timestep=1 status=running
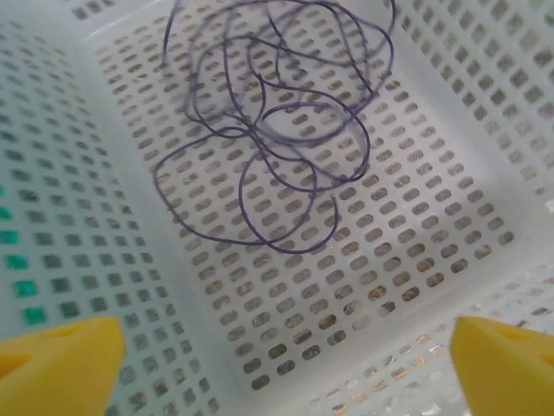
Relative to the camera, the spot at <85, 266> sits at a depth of 146 mm.
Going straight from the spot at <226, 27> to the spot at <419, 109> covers 143 mm.
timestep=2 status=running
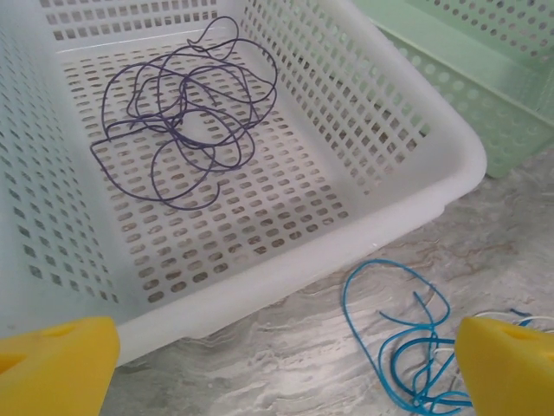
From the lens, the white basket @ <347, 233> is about 163 mm away.
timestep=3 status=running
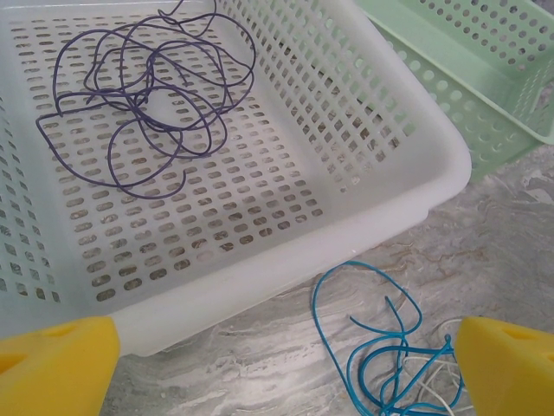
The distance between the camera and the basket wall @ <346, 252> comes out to 146 mm.
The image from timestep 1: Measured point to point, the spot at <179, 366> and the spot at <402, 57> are 223 mm apart.
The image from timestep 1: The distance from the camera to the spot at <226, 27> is 238 mm.
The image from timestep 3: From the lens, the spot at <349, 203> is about 264 mm away.
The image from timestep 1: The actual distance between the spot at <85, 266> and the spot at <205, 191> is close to 82 mm.
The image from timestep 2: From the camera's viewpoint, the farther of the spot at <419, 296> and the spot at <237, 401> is the spot at <419, 296>.
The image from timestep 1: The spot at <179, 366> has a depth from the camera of 162 mm.
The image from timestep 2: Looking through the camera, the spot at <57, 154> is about 233 mm away.
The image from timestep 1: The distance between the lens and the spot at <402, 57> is 220 mm.
